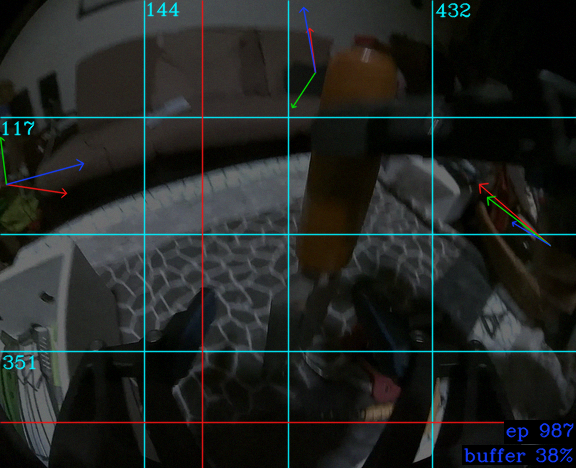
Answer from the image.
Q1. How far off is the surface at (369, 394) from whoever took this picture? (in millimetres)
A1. about 155 mm

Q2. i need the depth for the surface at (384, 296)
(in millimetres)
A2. about 240 mm

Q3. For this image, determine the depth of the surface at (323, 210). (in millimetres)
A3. about 101 mm

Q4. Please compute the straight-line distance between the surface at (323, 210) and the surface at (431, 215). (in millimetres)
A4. about 344 mm

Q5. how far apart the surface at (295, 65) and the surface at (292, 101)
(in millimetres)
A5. about 363 mm

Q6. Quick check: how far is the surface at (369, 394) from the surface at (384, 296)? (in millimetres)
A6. about 120 mm

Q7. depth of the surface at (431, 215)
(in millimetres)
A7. about 341 mm

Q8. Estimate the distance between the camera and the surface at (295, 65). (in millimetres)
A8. about 1128 mm

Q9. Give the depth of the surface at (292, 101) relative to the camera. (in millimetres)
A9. about 1058 mm

